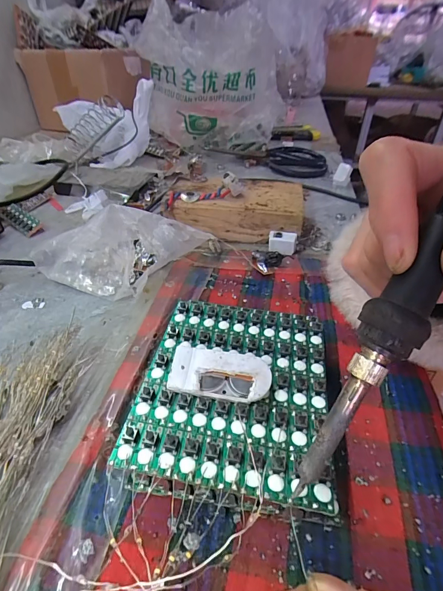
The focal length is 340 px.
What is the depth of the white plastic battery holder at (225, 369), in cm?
17.6
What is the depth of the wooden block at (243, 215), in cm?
37.4
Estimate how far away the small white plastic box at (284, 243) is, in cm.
33.6
